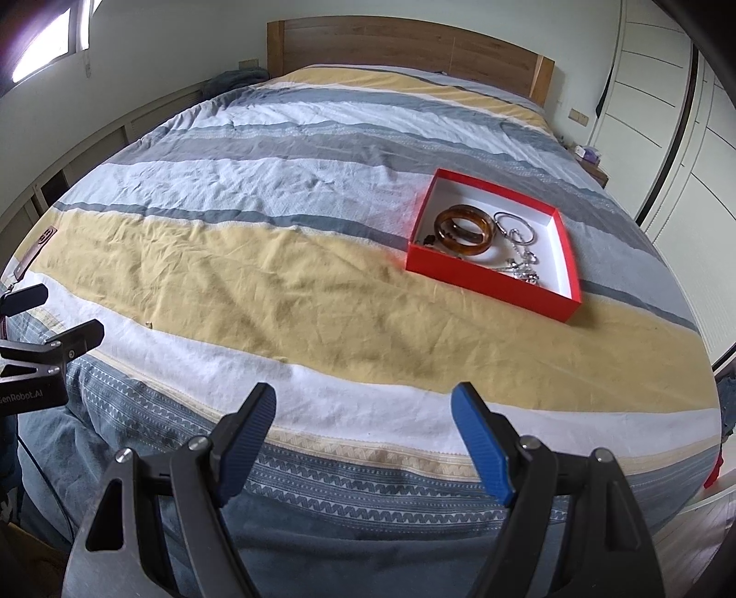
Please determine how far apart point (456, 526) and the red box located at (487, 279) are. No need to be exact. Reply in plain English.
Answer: The segment joining point (456, 526) and the red box located at (487, 279) has a length of 9 inches.
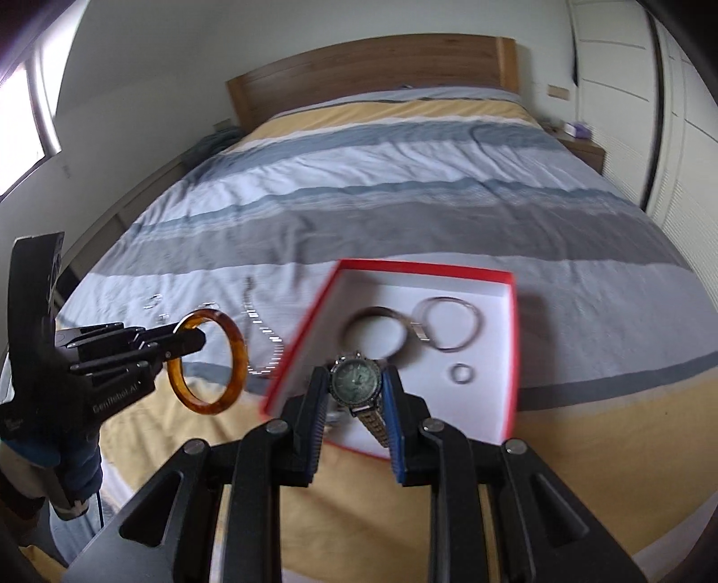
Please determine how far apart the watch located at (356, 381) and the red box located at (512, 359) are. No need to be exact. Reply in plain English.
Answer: The segment joining the watch located at (356, 381) and the red box located at (512, 359) has a length of 7 inches.
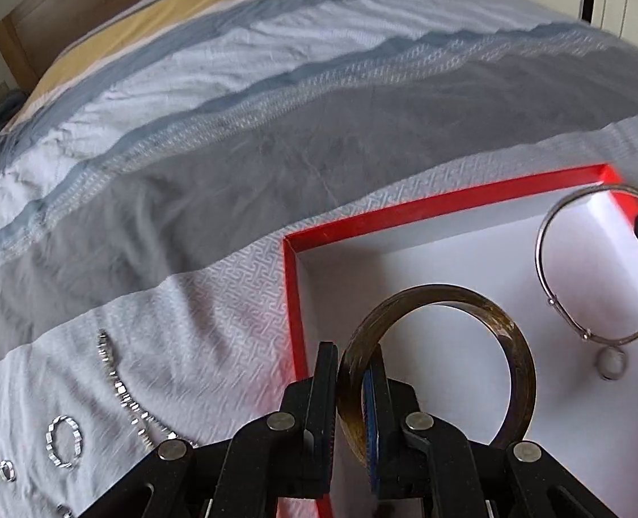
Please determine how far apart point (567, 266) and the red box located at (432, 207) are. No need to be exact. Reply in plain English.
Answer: The segment joining point (567, 266) and the red box located at (432, 207) has a length of 4 inches.
